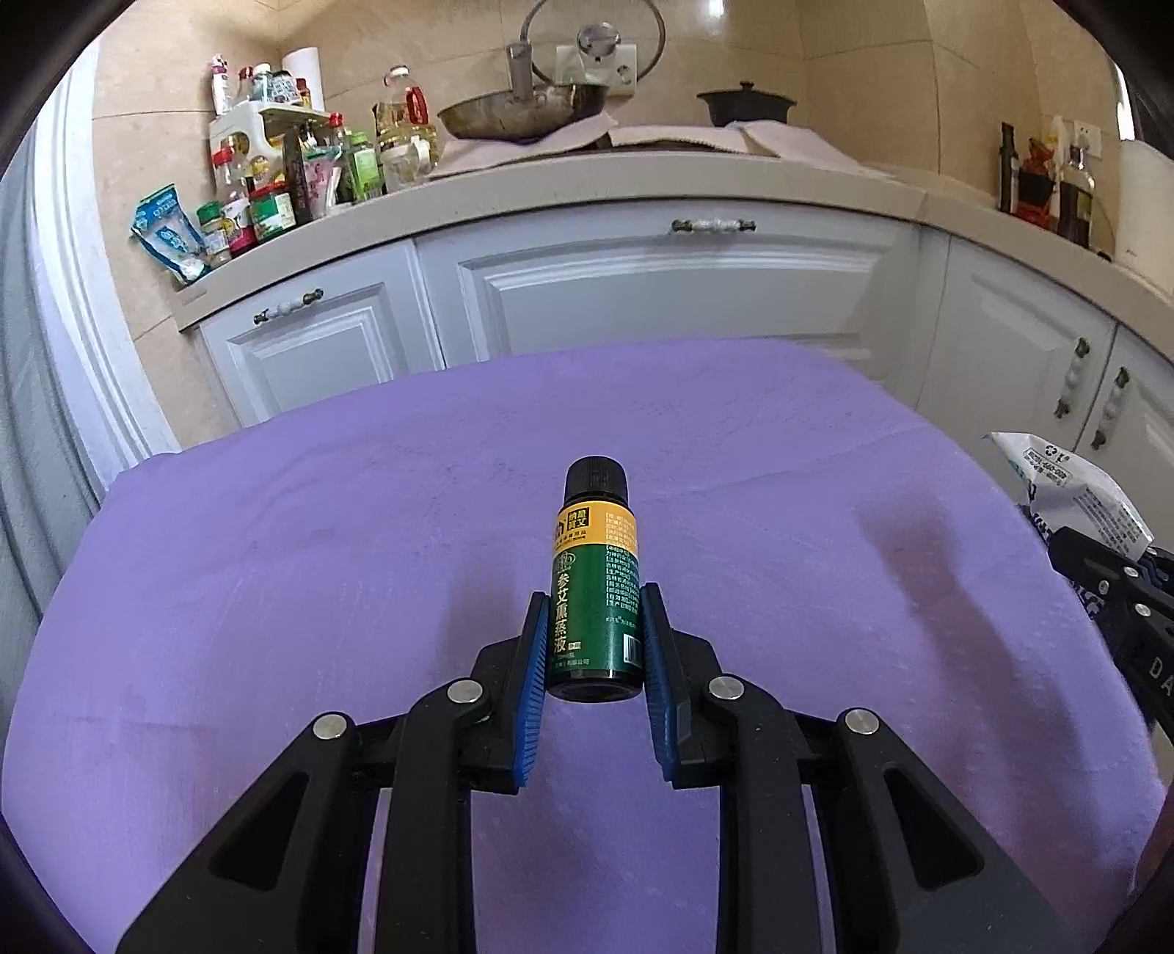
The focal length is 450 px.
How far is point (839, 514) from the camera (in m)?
0.198
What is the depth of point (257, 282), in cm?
44.5
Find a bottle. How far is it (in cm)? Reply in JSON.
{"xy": [596, 650], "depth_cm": 9.4}
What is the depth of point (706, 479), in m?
0.228
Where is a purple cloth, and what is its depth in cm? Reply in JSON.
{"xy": [336, 555], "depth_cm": 20.8}
